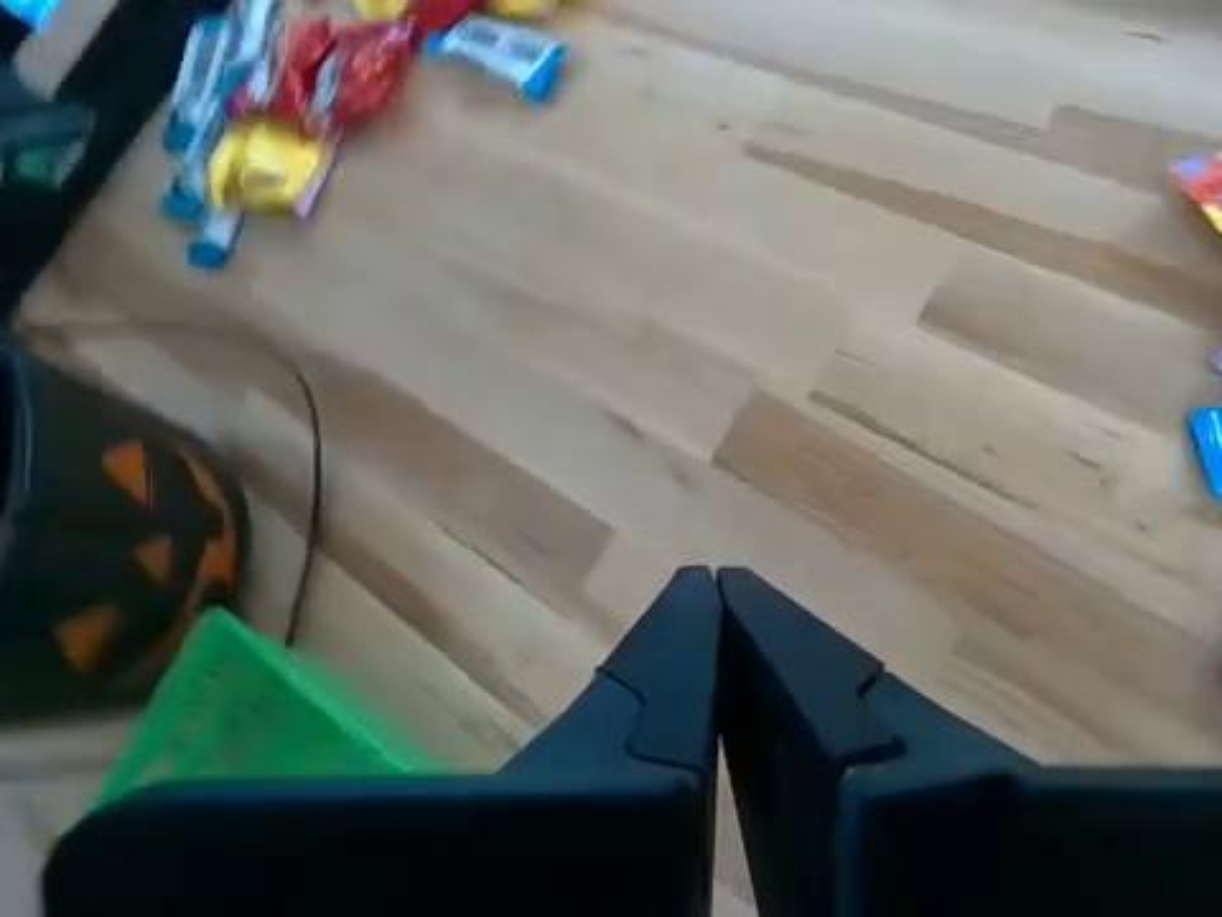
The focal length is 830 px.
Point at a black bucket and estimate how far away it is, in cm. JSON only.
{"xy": [34, 520], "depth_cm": 28.7}
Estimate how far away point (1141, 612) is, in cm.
28.2
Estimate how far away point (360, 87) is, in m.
0.464
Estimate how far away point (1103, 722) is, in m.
0.277
